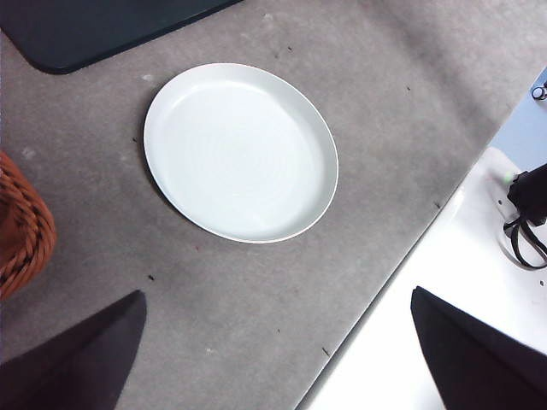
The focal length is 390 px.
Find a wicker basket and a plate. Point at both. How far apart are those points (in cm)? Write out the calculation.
Wicker basket: at (27, 226), depth ≈ 23.0 cm
Plate: at (240, 149), depth ≈ 37.4 cm
Offset in the image plane ≈ 13.0 cm
Depth offset = 37.4 - 23.0 = 14.4 cm
Total distance = sqrt(offset in the image plane^2 + depth offset^2) = sqrt(13.0^2 + 14.4^2) = 19.4 cm
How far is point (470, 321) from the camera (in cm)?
9.7
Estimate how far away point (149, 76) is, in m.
0.370
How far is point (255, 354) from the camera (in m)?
0.314
